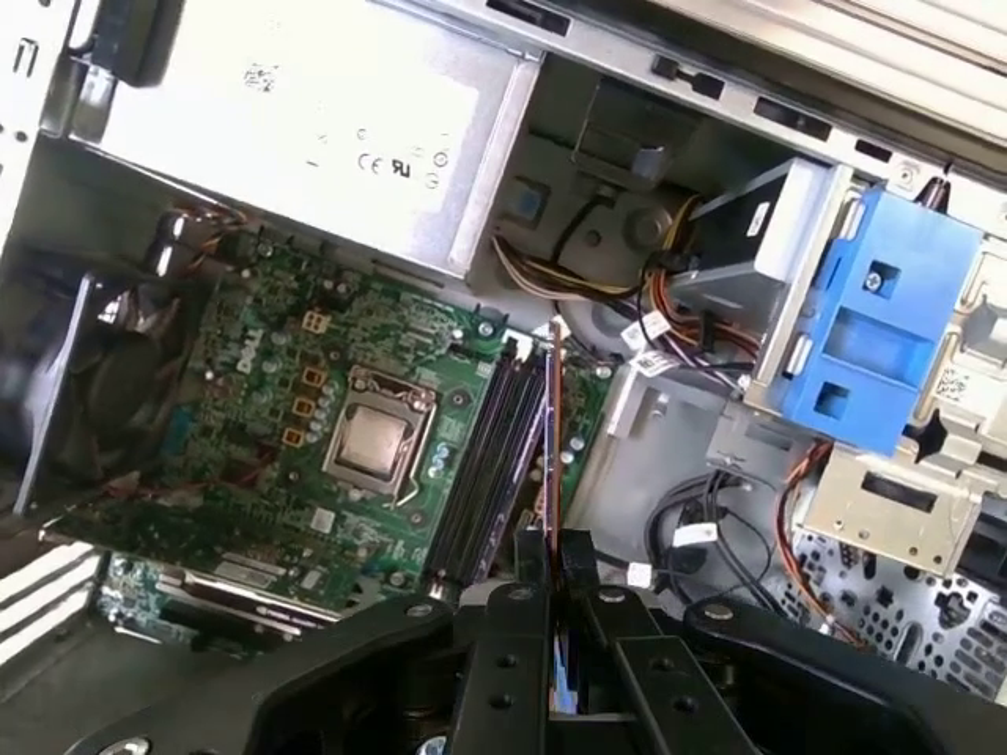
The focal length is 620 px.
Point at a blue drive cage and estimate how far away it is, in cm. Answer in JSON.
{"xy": [886, 287], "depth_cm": 21.0}
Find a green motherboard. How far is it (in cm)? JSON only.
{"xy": [334, 386], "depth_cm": 35.6}
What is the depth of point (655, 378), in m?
0.361
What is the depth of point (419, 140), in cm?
20.8
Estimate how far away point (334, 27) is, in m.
0.203
